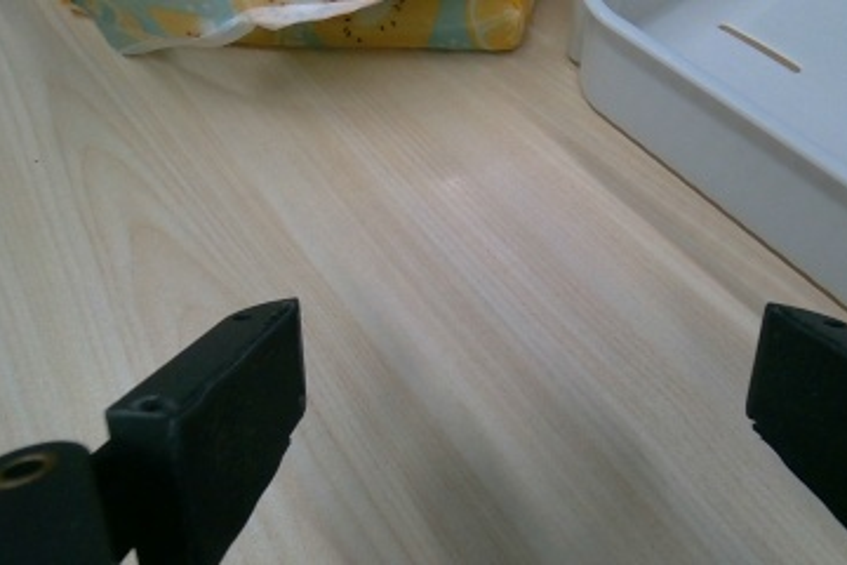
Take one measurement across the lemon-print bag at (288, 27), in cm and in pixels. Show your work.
Actual span ≈ 14.8 cm
Endpoints: (99, 27), (523, 27)
Span in the image = 523 - 99 = 424 px
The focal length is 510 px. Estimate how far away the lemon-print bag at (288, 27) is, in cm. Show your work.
Distance = focal length * actual span / span in the image = 510 * 14.8 / 424 = 17.8 cm
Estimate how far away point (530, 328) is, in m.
0.142
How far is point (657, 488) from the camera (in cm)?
12.2
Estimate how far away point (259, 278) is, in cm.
15.2
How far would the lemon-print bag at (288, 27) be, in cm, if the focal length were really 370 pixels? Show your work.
Distance = focal length * actual span / span in the image = 370 * 14.8 / 424 = 12.9 cm
